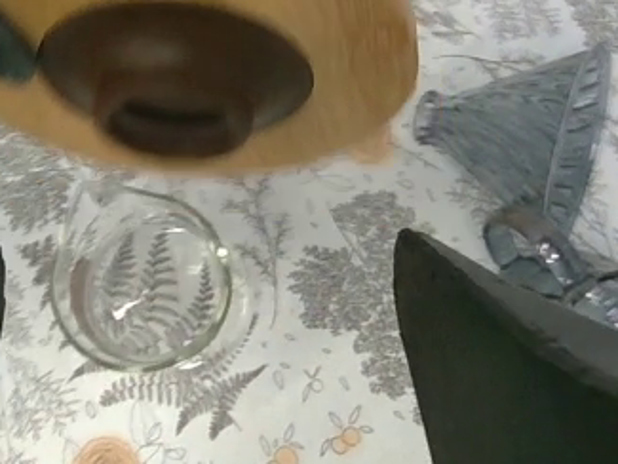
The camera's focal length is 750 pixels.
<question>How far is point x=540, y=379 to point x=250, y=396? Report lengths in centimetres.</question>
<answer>about 34.2 cm</answer>
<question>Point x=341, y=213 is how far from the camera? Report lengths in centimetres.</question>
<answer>about 43.8 cm</answer>
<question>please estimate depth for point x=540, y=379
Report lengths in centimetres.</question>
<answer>about 9.2 cm</answer>
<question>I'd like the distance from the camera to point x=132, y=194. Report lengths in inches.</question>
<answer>about 17.0 in</answer>
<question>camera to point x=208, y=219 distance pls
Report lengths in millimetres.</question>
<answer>about 433 mm</answer>
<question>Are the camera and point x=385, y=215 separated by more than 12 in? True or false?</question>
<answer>true</answer>
